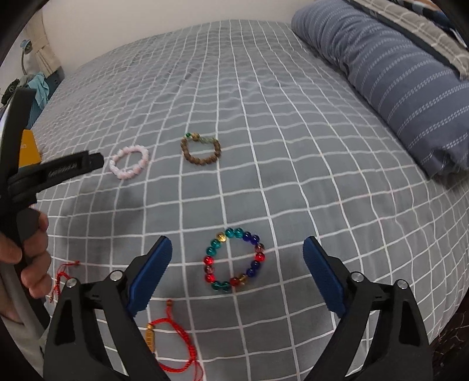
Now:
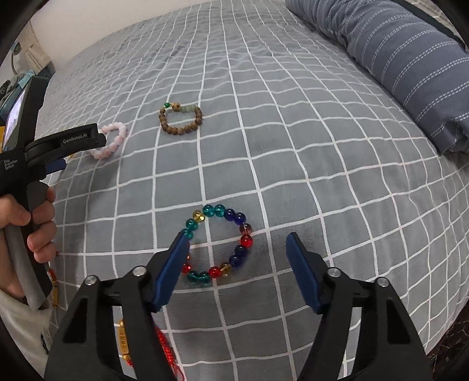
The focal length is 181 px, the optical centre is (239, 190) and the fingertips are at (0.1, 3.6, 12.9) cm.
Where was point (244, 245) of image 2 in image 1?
[258, 260]
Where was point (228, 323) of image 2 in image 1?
[244, 322]
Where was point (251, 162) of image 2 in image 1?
[263, 193]
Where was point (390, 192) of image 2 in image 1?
[377, 216]
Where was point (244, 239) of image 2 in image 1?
[258, 256]
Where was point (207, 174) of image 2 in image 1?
[228, 202]
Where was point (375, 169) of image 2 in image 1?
[365, 198]
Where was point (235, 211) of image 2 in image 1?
[251, 233]
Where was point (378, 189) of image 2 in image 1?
[367, 214]
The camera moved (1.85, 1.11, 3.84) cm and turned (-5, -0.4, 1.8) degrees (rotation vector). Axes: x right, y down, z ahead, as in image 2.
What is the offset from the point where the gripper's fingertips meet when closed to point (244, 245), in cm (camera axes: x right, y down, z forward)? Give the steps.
Match in image 1: (258, 260)
Lens distortion: small
Corrected for the turn = (258, 260) rotated by (5, 0.4, -1.8) degrees = (261, 242)
Shift in x = 261 - 244 = 17 px
Pixels from centre = 261 - 239 = 22 px
Depth = (focal length * move right - pixels from centre * move ahead) / shift = (181 * 1.85 - 22 * 3.84) / 17 = (334.85 - 84.48) / 17 = 250.37 / 17 = 14.7 cm
Right of the camera: about 0.5 cm
Down from the camera: about 4.6 cm
From the fingertips = (right, down, depth) - fingertips = (0.5, 4.6, 14.7) - (0.1, 3.6, 12.9) = (0.4, 1.0, 1.8) cm
Would the fingertips close on that exact spot? maybe
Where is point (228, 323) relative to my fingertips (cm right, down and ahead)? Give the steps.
Match in image 1: (244, 322)
Lens distortion: too large to triangulate
Depth: about 11.7 cm
Right of the camera: about -0.8 cm
Down from the camera: about 10.6 cm
From the fingertips = (right, down, depth) - fingertips = (-0.8, 10.6, 11.7) - (0.1, 3.6, 12.9) = (-0.9, 7.0, -1.2) cm
Would the fingertips close on that exact spot? no
